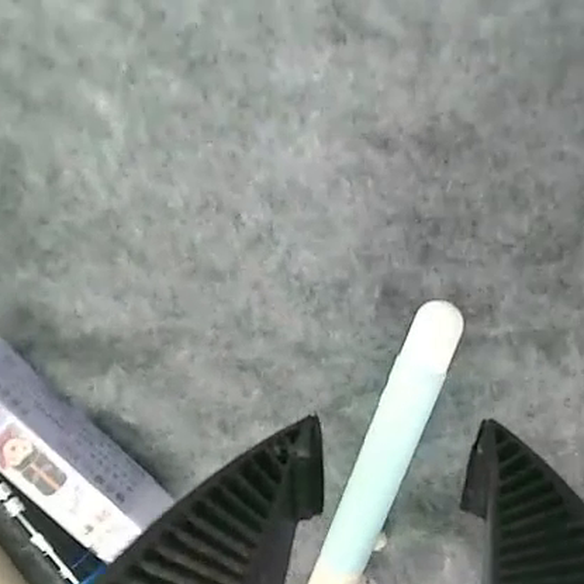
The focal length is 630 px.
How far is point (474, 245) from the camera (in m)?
0.14
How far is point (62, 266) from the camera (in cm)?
15.1
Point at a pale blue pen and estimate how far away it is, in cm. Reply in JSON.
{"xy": [415, 379], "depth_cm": 14.6}
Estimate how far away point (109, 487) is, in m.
0.15
